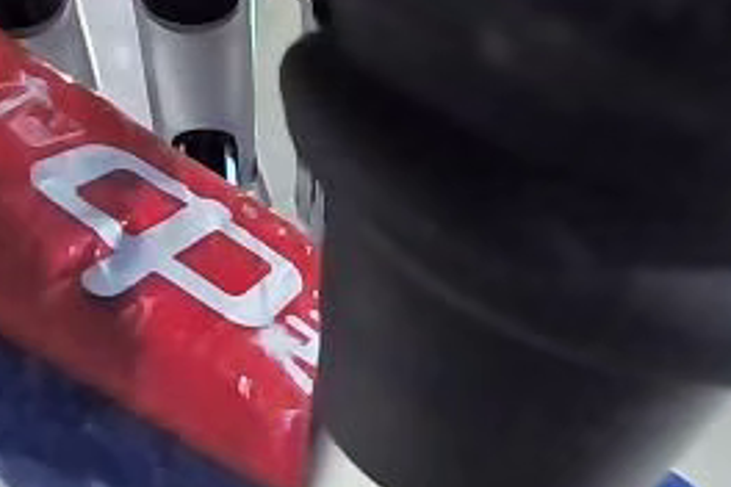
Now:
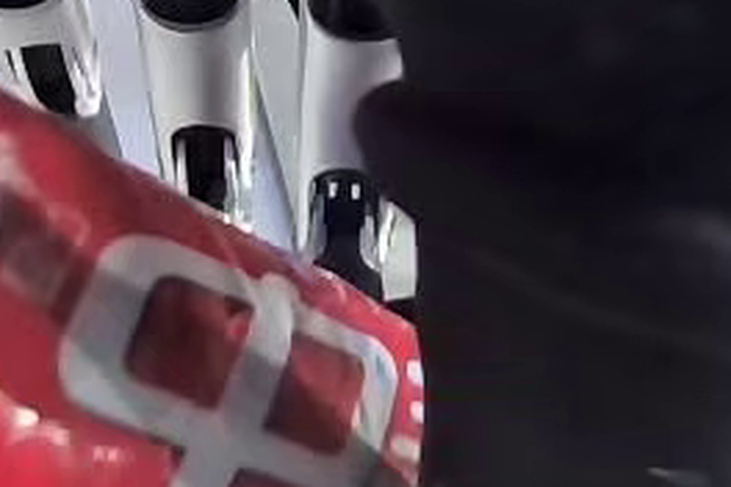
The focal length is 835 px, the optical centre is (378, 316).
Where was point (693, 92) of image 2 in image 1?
on the gripper
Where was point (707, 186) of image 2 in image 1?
on the gripper
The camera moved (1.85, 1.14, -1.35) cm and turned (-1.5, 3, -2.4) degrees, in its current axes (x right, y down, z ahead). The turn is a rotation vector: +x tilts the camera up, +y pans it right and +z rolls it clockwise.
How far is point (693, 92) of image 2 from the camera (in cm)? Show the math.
Match in image 1: it moves with the camera, so can't triangulate
Depth by eye ≈ 5.2 cm
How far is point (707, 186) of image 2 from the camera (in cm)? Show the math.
Match in image 1: it moves with the camera, so can't triangulate
Depth by eye ≈ 5.4 cm
